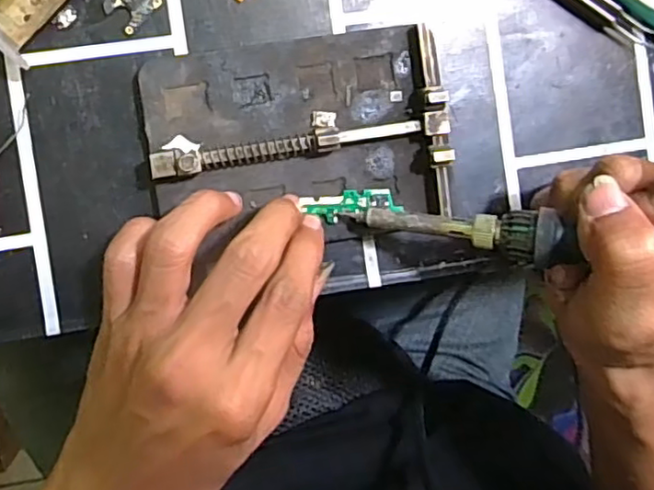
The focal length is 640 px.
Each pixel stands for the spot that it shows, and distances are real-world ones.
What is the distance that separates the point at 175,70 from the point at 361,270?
12.0 centimetres

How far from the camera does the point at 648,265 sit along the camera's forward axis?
20.9 cm

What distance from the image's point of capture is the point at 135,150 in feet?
0.880

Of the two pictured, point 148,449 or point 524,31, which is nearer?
point 148,449

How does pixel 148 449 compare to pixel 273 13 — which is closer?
pixel 148 449

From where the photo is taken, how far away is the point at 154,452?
0.783 ft

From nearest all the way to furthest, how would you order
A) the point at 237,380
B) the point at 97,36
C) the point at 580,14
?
the point at 237,380, the point at 97,36, the point at 580,14

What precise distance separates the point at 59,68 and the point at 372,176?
14.2cm

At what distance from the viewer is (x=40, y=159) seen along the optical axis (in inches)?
10.36

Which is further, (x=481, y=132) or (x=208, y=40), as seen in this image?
(x=481, y=132)

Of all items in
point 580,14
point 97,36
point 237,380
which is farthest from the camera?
point 580,14

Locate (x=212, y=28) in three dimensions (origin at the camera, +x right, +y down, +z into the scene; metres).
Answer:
(-0.050, -0.095, 0.267)

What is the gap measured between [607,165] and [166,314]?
0.561ft

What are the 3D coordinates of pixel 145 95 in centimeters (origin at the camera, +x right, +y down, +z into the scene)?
(-7.6, -6.3, 25.8)

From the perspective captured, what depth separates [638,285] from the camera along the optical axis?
0.212 metres

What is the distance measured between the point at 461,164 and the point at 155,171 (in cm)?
13.7

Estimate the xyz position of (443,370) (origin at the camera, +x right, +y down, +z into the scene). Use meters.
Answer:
(0.093, 0.099, 0.540)

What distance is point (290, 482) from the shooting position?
38.5 centimetres

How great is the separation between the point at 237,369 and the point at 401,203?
0.340 feet

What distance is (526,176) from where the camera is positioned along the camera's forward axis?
0.982ft

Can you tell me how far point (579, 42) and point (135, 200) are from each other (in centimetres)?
21.6

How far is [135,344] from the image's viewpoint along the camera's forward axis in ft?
0.771

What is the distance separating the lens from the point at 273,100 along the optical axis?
268mm
